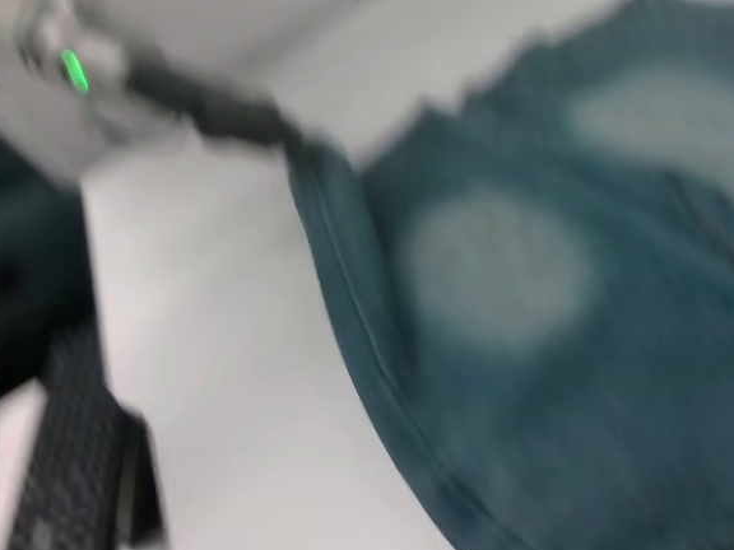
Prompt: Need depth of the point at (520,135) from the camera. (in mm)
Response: 543mm.

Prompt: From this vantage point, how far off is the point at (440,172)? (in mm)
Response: 561mm.

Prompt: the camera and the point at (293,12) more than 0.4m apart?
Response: Yes.

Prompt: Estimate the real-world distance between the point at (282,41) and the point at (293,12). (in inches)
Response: 1.4in.

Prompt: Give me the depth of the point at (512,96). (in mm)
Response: 583mm.

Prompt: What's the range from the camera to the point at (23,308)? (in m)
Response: 1.317m.

